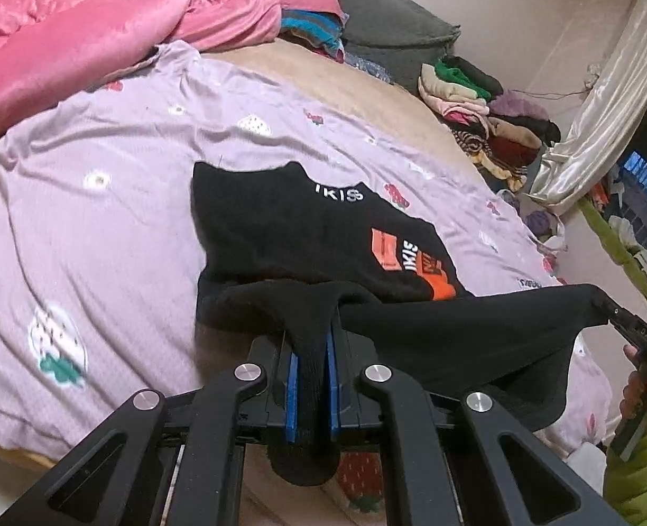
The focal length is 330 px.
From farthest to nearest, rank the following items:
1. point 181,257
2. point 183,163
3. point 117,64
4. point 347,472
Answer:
1. point 117,64
2. point 183,163
3. point 181,257
4. point 347,472

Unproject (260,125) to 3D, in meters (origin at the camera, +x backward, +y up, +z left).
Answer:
(-0.516, 0.236, 0.108)

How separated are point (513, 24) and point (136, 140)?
9.307 feet

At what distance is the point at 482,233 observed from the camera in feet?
2.344

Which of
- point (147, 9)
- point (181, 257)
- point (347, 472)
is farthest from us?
point (147, 9)

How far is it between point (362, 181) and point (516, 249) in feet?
1.683

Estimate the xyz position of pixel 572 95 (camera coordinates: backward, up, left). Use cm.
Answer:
(-168.2, 120.0, -192.4)

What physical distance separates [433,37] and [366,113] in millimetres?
1416

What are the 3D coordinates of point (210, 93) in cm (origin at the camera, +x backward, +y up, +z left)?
(-51.3, 30.9, 20.8)

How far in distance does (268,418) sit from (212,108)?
551 mm

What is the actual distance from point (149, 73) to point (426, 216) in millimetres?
643

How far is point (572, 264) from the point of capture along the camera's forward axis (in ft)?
5.319

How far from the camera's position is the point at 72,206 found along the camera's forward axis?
25.5 centimetres

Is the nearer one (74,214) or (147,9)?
(74,214)

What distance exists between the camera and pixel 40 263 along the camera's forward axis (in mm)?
195

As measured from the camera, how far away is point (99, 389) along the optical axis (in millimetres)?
173

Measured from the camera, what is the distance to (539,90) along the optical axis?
6.577 ft

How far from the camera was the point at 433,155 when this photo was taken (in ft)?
3.417

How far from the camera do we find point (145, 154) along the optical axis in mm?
349

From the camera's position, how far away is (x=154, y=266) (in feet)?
0.869

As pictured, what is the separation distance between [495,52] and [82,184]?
2.800m

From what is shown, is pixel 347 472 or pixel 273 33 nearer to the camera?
pixel 347 472

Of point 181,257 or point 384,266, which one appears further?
point 384,266
